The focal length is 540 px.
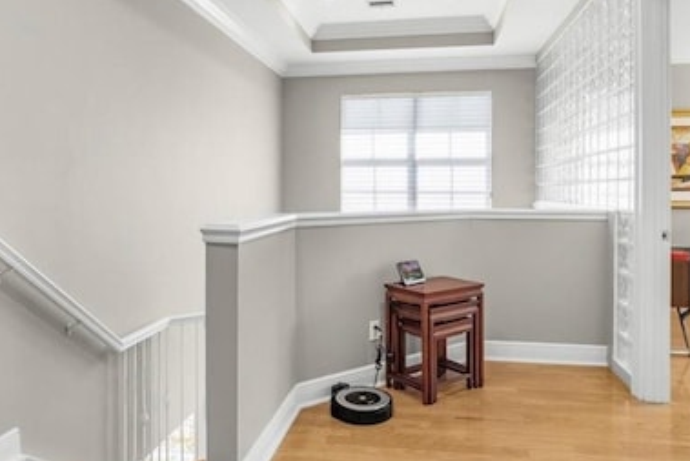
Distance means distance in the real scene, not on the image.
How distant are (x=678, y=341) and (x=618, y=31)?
2561mm

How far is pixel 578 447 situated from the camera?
2501 mm

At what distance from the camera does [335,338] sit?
3.12 meters

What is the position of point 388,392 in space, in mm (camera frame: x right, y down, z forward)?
(250, 913, 3147)

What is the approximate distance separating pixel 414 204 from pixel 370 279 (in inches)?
123

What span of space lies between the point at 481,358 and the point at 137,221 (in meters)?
2.18

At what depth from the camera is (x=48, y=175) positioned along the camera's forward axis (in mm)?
2466

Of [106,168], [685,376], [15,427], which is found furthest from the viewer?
[685,376]

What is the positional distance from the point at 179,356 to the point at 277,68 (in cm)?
336

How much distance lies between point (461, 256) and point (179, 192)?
1971mm

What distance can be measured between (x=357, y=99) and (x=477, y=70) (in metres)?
1.36

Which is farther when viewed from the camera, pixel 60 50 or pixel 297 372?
pixel 297 372

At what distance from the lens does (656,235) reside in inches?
115

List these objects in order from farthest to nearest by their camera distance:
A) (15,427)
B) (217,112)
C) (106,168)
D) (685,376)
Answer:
1. (217,112)
2. (685,376)
3. (106,168)
4. (15,427)

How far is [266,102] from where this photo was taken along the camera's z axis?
18.3ft

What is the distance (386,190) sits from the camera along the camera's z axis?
246 inches

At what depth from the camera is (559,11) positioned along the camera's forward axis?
13.7 feet

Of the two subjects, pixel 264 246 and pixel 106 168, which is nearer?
pixel 264 246

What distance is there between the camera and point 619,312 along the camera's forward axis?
3.39 meters

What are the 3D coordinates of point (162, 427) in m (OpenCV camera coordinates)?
(-1.14, 1.23, 3.50)

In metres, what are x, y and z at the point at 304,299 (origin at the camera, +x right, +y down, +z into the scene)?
(-0.22, 0.37, 2.96)

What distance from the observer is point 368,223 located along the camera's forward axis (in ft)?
10.4

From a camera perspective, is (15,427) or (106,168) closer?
(15,427)
